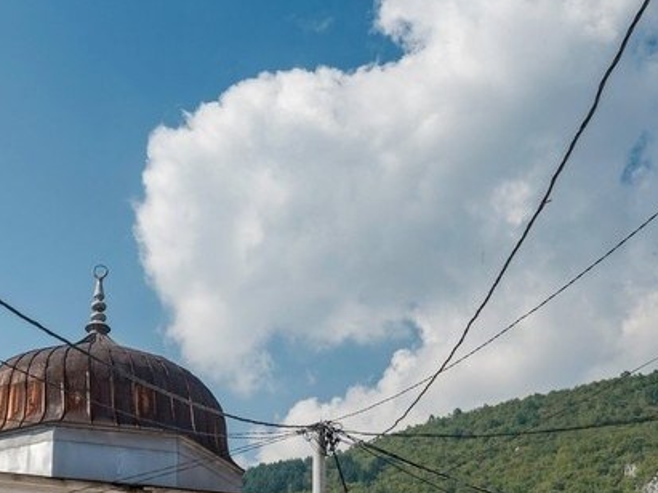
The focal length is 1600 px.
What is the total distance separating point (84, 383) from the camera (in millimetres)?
35819

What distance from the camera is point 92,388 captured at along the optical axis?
3574 centimetres

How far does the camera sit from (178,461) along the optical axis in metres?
35.1

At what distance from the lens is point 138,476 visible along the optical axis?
113 feet

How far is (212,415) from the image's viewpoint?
123ft

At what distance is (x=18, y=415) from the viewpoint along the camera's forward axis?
35.8 meters
